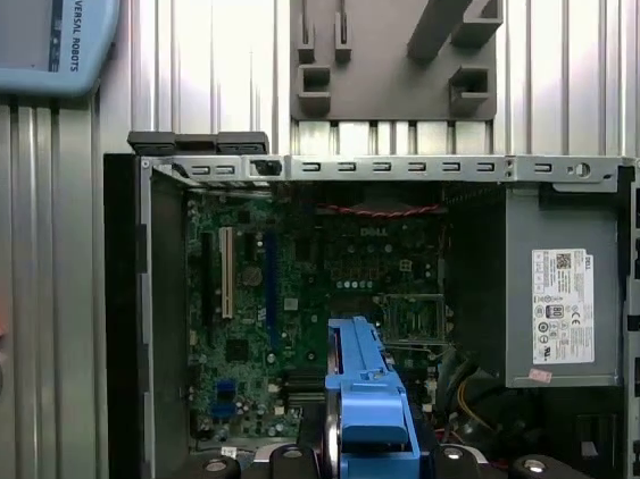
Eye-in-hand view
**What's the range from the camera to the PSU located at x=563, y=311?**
around 29.6cm

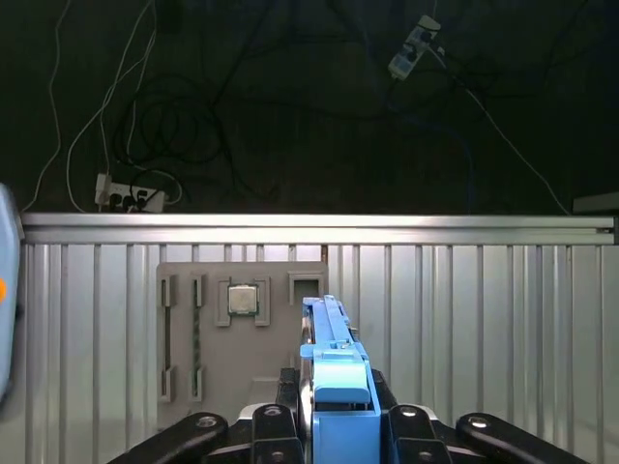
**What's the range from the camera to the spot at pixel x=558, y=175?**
around 135.2cm

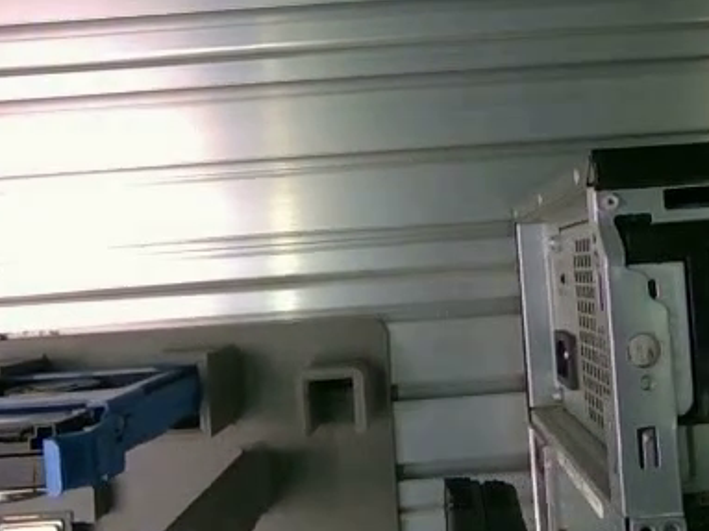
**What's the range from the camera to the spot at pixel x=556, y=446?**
around 29.4cm

